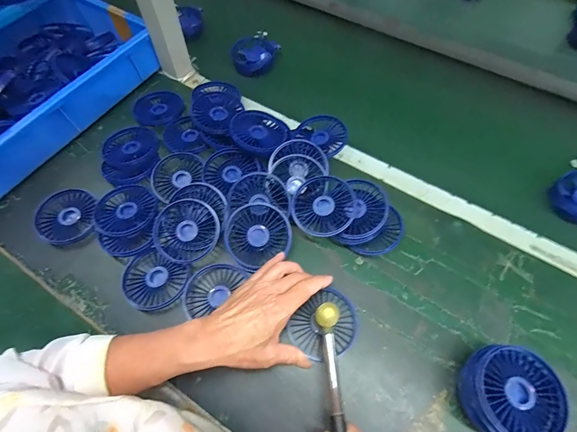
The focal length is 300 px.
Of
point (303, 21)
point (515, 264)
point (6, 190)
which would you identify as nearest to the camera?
point (515, 264)

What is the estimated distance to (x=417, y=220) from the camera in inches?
17.62

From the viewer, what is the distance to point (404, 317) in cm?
39.4

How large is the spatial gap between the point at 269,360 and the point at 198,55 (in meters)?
0.714

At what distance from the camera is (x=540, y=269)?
1.365ft

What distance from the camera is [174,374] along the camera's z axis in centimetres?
30.2

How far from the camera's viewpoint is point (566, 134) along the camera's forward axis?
2.407 feet

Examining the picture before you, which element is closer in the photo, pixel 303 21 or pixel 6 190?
pixel 6 190

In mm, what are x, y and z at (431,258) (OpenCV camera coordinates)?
(201, 60, 426)

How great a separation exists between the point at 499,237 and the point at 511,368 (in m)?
0.195

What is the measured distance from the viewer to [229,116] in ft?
1.618

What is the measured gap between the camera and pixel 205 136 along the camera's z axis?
0.490 metres

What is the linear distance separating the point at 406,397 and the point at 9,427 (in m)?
0.359

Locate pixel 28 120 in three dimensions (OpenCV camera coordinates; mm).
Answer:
(-384, -141, 448)

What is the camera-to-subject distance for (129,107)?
1.806 ft

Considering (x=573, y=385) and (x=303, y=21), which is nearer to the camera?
(x=573, y=385)

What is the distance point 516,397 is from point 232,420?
0.301 metres

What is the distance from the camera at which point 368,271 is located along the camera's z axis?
42.1cm

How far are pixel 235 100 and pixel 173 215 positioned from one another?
0.228 m

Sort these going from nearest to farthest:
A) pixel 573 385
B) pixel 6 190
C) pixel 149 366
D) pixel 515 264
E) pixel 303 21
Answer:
pixel 149 366 → pixel 573 385 → pixel 515 264 → pixel 6 190 → pixel 303 21

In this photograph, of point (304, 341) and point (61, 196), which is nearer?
point (304, 341)

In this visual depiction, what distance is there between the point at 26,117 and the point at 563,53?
1109mm

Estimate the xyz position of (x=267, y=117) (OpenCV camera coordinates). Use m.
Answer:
(-0.034, -0.163, 0.498)
